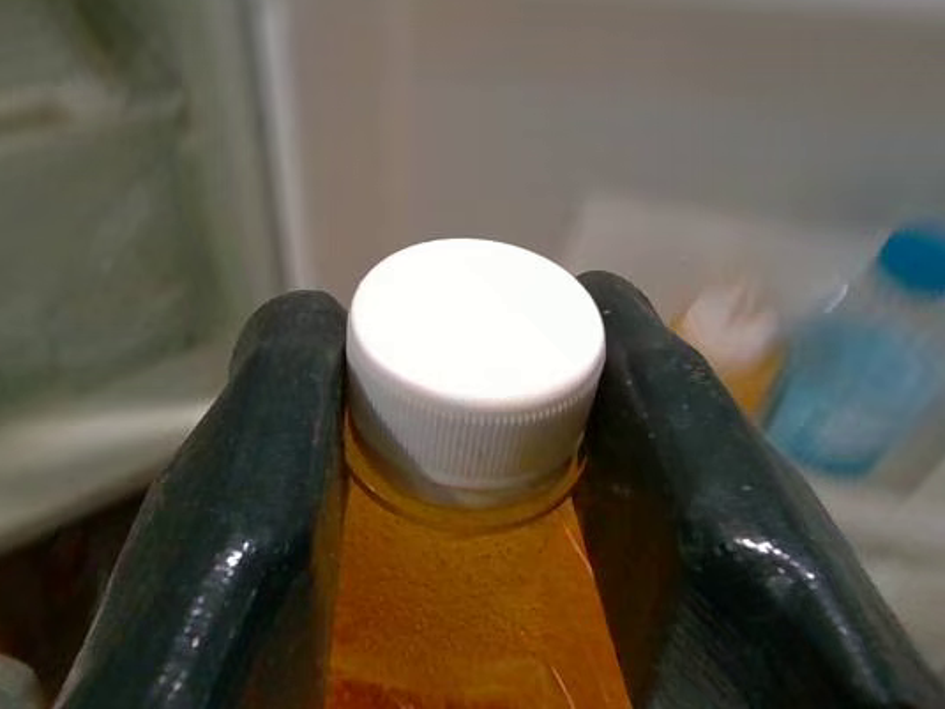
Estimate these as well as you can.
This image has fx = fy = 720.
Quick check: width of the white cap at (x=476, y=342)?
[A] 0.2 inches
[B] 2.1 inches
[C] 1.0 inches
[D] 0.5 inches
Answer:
C
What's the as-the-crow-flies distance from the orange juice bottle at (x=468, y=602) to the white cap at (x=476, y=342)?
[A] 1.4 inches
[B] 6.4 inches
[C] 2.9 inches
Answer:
A
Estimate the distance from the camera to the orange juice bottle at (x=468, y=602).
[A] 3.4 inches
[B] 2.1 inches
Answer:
A
